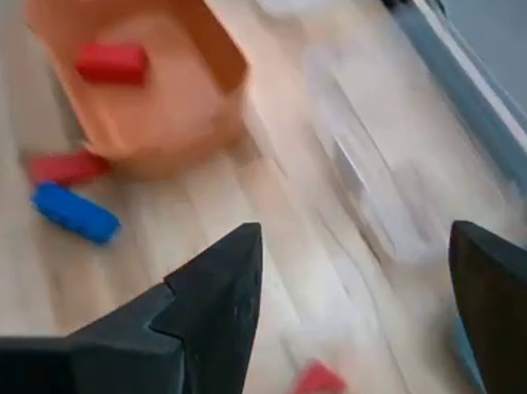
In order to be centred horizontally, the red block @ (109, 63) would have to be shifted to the right.
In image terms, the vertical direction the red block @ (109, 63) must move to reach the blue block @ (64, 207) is down.
